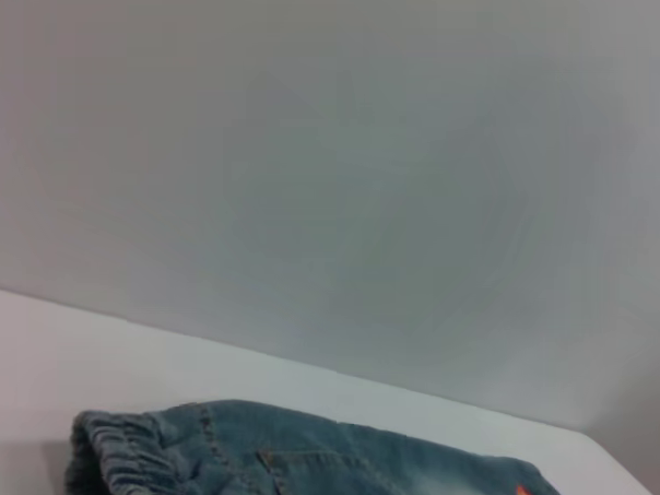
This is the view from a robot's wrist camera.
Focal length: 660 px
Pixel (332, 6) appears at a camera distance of sixteen inches.
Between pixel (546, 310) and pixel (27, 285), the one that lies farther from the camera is pixel (546, 310).
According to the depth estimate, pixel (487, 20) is eighteen inches from the camera.
